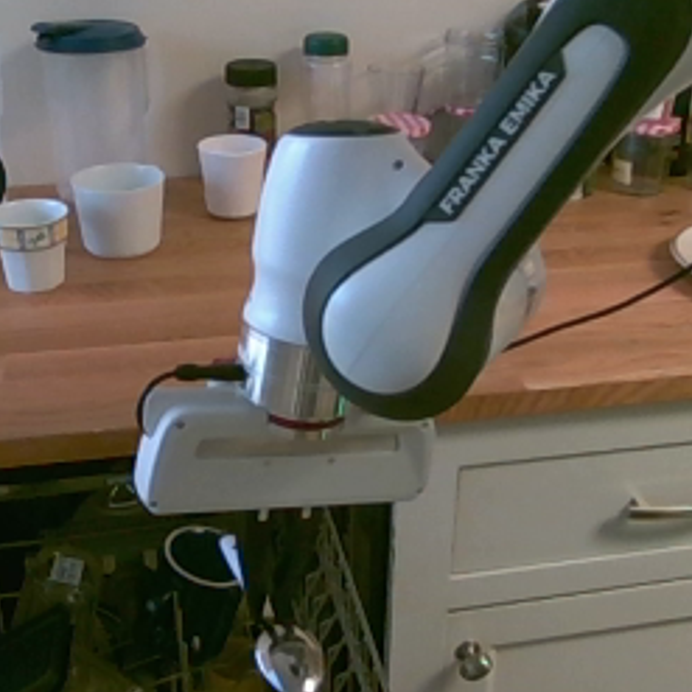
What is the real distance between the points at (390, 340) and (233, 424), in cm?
18.4
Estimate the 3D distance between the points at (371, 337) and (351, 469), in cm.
21.2
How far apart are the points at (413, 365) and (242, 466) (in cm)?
20.2
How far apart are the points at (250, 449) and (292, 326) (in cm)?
9.4
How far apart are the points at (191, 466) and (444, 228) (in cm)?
25.4
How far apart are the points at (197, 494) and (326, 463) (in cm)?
8.8
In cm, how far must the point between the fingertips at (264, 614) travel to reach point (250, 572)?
4.1
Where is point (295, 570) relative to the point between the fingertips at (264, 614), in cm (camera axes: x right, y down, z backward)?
2.2, -3.6, 1.9
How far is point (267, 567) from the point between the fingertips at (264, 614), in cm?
4.8
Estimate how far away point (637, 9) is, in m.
0.51
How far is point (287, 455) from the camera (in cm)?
72.9
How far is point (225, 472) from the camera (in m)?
0.72
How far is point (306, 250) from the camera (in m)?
0.66
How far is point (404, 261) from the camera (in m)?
0.55
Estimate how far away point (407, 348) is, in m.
0.55
